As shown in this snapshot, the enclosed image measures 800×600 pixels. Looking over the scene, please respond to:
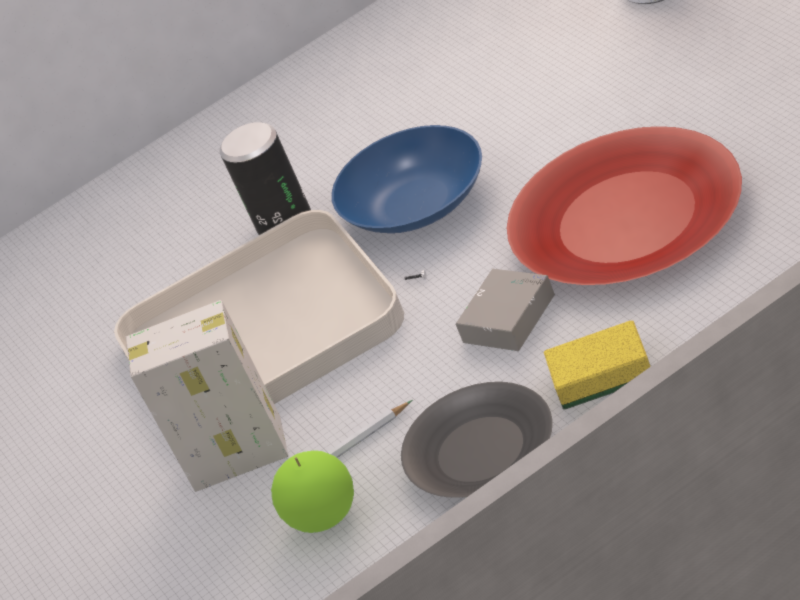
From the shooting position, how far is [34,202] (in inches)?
96.79

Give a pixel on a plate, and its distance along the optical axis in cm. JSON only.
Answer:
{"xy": [624, 205], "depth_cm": 211.3}

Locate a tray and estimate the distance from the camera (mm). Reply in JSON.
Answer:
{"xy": [287, 301], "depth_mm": 2176}

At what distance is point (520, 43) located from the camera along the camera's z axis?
7.902ft

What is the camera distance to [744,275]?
197.9 cm

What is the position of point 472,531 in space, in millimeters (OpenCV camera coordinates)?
(54, 172, 1514)

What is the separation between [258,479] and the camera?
1.985 meters

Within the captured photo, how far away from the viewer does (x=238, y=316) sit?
2.184m

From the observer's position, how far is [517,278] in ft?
6.697

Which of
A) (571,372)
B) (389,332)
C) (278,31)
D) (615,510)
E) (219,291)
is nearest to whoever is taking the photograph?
(615,510)

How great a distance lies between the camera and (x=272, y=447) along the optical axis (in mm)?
1984

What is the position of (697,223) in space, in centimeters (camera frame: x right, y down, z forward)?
(30.0, -7.7, 204.8)

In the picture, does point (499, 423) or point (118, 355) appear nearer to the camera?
point (499, 423)

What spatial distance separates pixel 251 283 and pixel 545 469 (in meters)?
0.760

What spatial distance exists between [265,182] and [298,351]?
0.214 metres

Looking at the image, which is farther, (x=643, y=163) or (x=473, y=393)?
(x=643, y=163)

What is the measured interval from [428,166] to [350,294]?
0.204 metres

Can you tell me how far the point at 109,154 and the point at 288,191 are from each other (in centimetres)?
34.5

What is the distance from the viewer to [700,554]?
166.1 centimetres
